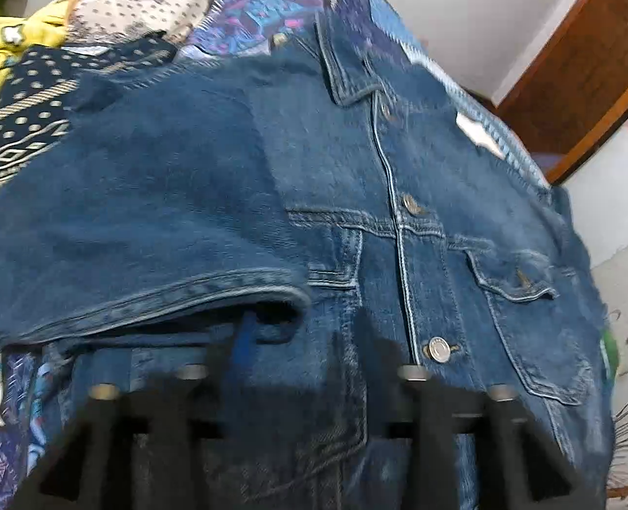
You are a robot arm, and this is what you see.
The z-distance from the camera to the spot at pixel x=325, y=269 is one hundred sixty millimetres.
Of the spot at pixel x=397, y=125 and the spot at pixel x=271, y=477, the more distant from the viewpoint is the spot at pixel x=397, y=125.
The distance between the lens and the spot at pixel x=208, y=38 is two hundred ninety-nine millimetres.
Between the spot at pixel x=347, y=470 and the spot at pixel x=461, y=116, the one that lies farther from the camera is the spot at pixel x=461, y=116.
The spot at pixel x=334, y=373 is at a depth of one hundred thirty-six millimetres.
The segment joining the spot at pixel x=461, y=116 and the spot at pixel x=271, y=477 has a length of four hundred sixty-one millimetres.
